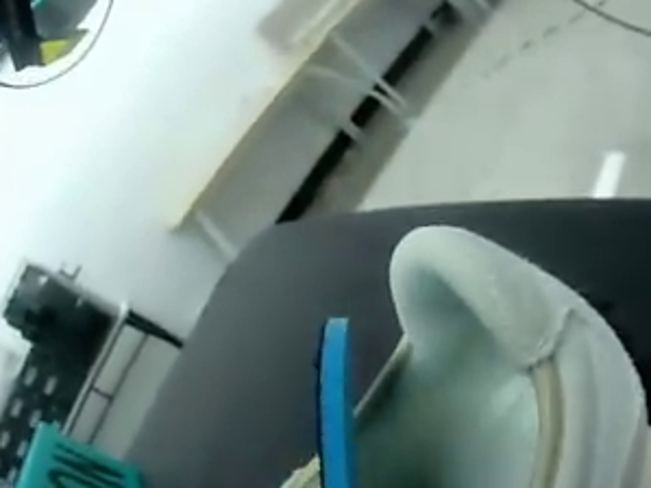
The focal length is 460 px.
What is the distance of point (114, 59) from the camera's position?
2632 mm

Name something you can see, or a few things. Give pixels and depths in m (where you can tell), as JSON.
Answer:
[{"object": "insole", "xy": [336, 419], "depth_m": 0.099}, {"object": "shoe", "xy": [541, 419]}]

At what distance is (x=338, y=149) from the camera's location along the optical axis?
3343 millimetres

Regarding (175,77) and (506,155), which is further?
(175,77)

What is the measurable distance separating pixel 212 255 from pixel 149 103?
3.575ft

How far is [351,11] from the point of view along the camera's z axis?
2.79m

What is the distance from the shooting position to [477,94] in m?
2.34

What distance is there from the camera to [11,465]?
2.01 m

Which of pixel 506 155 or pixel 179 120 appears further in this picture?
pixel 179 120

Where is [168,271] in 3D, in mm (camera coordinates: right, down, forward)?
(-972, 142, 2751)

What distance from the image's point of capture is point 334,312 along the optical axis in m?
0.38

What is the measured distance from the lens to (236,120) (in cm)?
294.2

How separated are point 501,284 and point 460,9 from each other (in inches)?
151.69

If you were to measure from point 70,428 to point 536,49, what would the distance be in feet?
10.67

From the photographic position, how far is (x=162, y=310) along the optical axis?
8.932ft

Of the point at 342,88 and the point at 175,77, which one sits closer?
the point at 175,77

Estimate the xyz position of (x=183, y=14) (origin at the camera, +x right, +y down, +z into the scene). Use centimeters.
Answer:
(-96.4, -163.3, 281.0)

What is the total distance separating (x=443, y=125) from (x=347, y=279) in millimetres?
2232
